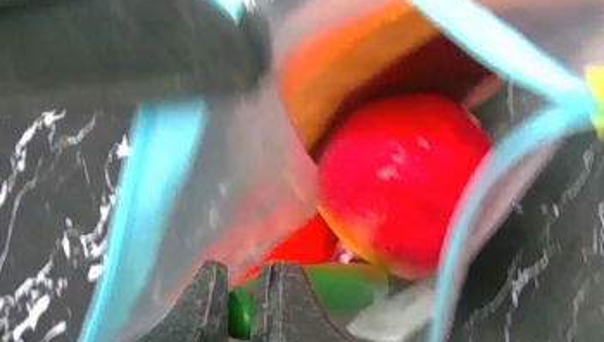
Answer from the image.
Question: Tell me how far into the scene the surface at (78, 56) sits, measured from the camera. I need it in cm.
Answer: 14.4 centimeters.

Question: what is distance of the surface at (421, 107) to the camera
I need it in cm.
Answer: 28.2 centimeters.

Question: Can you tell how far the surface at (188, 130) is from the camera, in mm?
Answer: 156 millimeters.

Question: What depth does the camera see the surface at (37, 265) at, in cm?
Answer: 50.3 centimeters.

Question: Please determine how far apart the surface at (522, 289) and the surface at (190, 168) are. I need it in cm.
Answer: 24.3 centimeters.

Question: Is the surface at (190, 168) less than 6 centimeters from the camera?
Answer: No.

